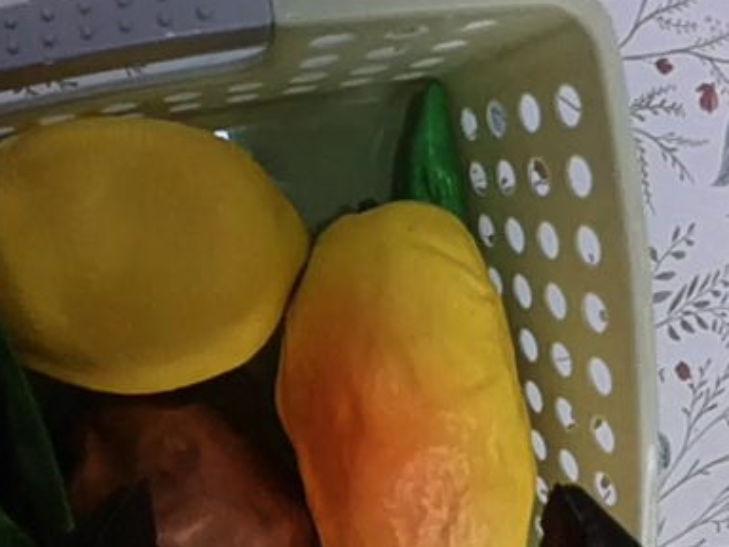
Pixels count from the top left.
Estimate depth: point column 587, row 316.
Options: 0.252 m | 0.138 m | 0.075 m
0.138 m
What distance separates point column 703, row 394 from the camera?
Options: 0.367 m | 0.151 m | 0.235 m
0.235 m
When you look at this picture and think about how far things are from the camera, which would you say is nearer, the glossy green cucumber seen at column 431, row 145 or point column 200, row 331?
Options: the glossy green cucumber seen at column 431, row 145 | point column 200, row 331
point column 200, row 331
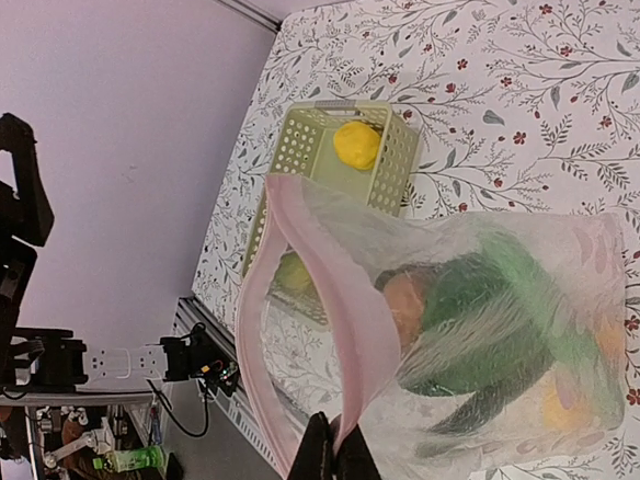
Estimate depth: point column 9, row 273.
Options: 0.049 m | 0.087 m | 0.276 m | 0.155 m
0.155 m
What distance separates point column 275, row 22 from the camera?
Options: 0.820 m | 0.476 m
0.820 m
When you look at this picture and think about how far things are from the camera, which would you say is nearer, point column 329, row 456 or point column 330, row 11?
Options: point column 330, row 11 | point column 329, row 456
point column 329, row 456
